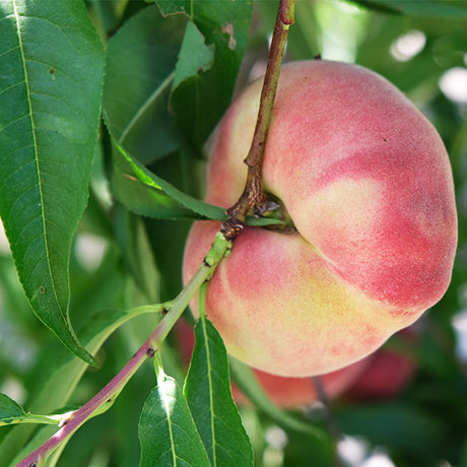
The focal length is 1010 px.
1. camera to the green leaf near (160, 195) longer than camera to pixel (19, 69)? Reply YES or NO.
YES
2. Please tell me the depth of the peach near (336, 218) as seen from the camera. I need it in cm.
Roughly 21.8 centimeters
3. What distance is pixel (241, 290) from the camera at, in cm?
Roughly 23.0 centimeters
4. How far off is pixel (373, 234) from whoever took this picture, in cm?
Roughly 21.4 centimeters
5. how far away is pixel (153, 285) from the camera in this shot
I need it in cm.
Roughly 29.5 centimeters
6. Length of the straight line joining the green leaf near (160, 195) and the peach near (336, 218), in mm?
Roughly 49 millimeters
